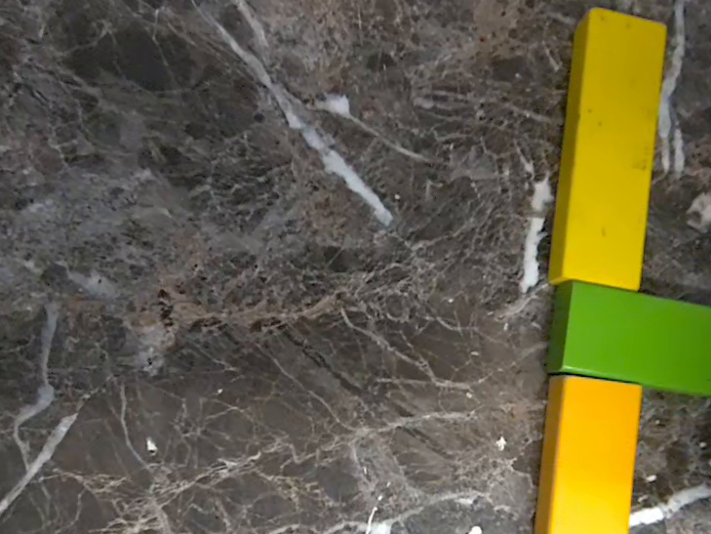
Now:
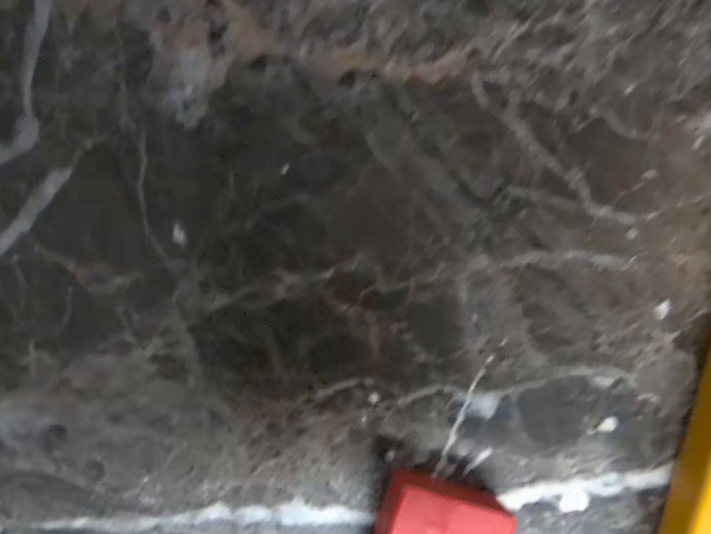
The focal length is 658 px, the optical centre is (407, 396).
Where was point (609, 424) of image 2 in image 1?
[475, 531]
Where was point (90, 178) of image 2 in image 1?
[89, 418]
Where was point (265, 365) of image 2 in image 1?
[219, 526]
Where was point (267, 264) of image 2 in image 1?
[213, 456]
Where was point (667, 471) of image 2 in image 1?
out of view
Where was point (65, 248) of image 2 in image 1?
[75, 467]
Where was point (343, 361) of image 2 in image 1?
[274, 515]
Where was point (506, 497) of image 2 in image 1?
out of view
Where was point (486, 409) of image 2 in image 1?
out of view
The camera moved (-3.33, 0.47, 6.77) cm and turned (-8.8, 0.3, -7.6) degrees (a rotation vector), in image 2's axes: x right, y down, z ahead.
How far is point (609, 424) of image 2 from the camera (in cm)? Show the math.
Same point in image 1: (475, 531)
Lens distortion: small, but non-square pixels can throw off triangulation
Depth ≈ 17.3 cm
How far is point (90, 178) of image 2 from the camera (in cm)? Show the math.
Same point in image 1: (89, 418)
Lens distortion: small, but non-square pixels can throw off triangulation
Depth ≈ 14.4 cm
